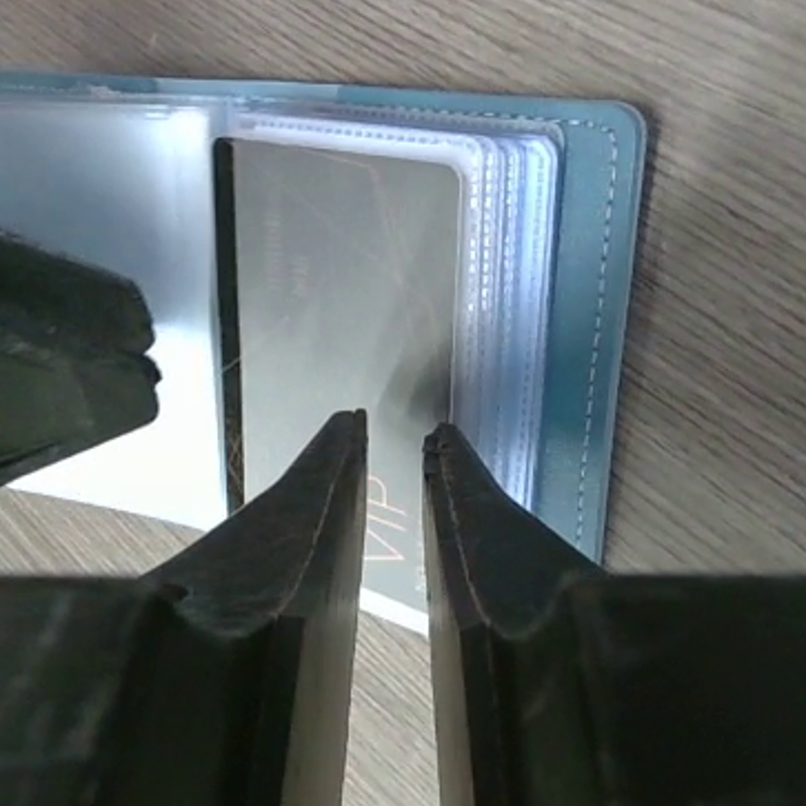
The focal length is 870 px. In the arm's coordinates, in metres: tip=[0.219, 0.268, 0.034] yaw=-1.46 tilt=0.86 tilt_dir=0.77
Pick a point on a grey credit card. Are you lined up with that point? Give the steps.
Grey credit card: at (338, 243)
Where the gripper would land if lowered straight down: (412, 427)
Offset right in the image ≈ -0.015 m
Offset up in the image ≈ 0.032 m
Image right, in the arm's axes = (cos(yaw), sin(yaw)) = (cos(-1.46), sin(-1.46)) = (0.111, -0.994)
Image up, in the arm's axes = (-sin(yaw), cos(yaw)) = (0.994, 0.111)
Move = offset right × image right + offset up × image up = -0.015 × (0.111, -0.994) + 0.032 × (0.994, 0.111) = (0.030, 0.018) m
New position = tip + move = (0.219, 0.268) + (0.030, 0.018) = (0.249, 0.286) m
Length of the move = √(0.030² + 0.018²) = 0.035 m
Lined up (within 0.02 m)? 0.035 ≥ 0.02, so no
